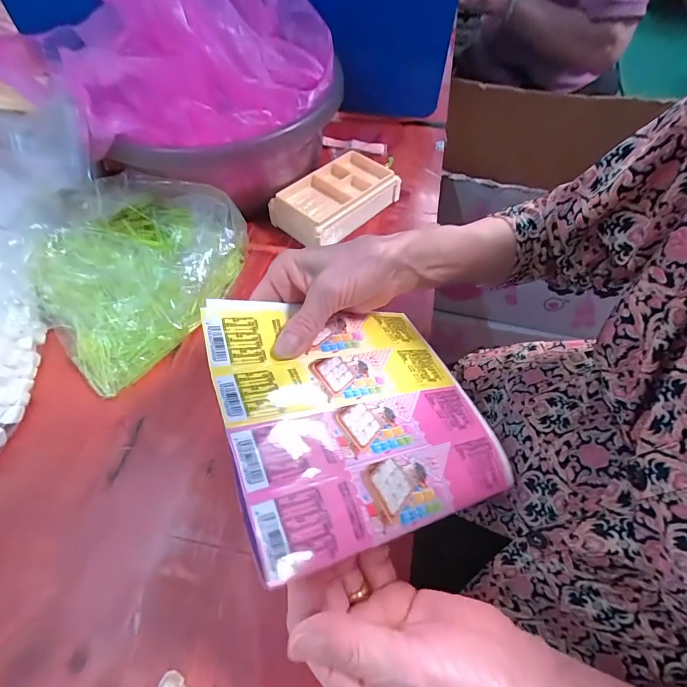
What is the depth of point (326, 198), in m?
0.42
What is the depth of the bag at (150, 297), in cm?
36.4
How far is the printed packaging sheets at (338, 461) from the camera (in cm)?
24.7
